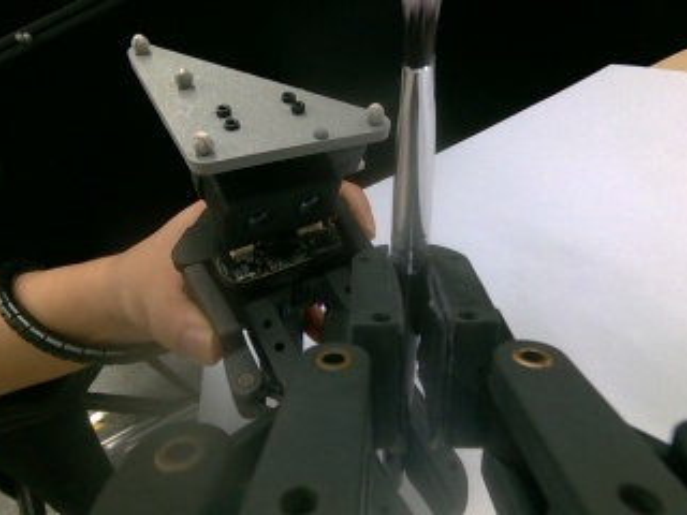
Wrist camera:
**Give the depth of the spot at pixel (x=490, y=241) relative to the camera.**
~347 mm

**Tell me whether the spot at pixel (x=39, y=35) is closer to the camera than the spot at pixel (x=181, y=224). Return a boolean.**
False

**how far away is the spot at pixel (x=677, y=217) from the camera in this shot**
~283 mm

**Tell me the distance between the camera and the spot at pixel (x=638, y=383).**
~212 mm

**What's the range from the camera to the spot at pixel (x=681, y=395)?**
~199 mm

**For this image, is the spot at pixel (x=357, y=35) less than 2100 mm away from the camera? Return a boolean.**
True

**Checking: how far is the spot at pixel (x=681, y=395) from the spot at pixel (x=39, y=35)?**
~1143 mm

